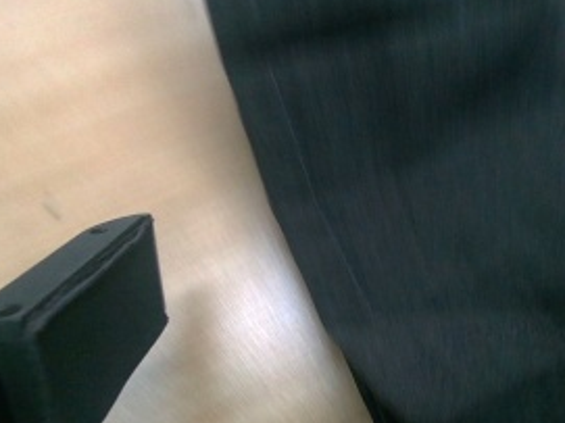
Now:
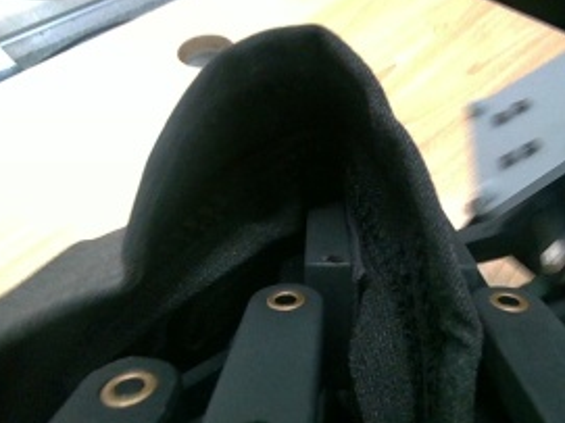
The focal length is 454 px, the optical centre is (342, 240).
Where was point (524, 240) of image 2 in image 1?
moved
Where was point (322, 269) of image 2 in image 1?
moved
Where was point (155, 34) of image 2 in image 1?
out of view
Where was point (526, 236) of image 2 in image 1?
moved
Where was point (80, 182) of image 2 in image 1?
out of view
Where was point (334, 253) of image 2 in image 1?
moved
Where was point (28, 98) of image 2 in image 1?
out of view
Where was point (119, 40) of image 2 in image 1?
out of view
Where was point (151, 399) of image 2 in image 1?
on the gripper
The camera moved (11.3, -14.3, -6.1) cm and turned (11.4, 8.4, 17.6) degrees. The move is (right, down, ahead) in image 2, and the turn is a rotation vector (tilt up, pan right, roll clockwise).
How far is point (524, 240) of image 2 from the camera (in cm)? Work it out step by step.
In image 1: it moved, so can't triangulate
Depth by eye ≈ 15.0 cm
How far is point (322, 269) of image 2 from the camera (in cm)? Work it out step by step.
In image 1: it moved, so can't triangulate
Depth by eye ≈ 8.7 cm
